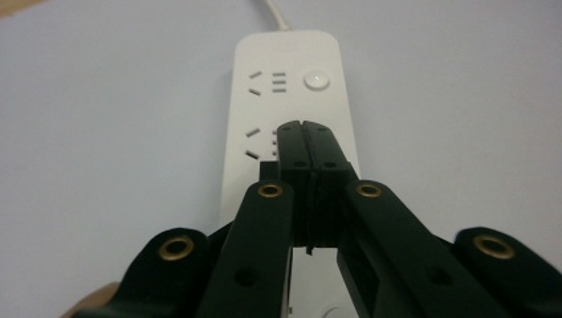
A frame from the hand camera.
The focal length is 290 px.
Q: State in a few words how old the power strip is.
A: Can't tell from the photo
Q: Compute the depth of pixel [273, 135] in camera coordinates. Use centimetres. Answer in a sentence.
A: The camera is 16.0 cm from pixel [273, 135].
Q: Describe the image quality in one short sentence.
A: The image is slightly soft and grainy.
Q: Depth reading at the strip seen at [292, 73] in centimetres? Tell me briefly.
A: About 18.2 cm.
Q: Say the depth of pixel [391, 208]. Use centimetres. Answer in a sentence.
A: It's roughly 7.0 cm from the lens.
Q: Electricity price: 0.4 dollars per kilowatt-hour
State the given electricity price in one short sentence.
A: The electricity price is 0.4 dollars per kilowatt-hour.
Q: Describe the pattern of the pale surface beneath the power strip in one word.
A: Plain
